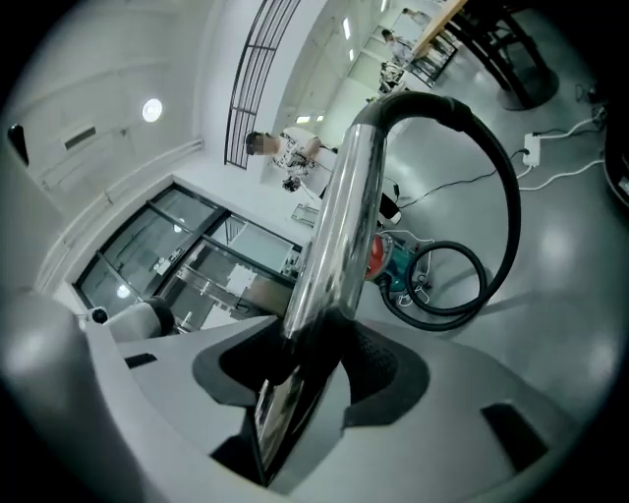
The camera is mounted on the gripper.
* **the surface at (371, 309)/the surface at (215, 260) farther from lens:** The surface at (215, 260).
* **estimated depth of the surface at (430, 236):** 89 centimetres.
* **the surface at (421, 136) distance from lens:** 146 centimetres.
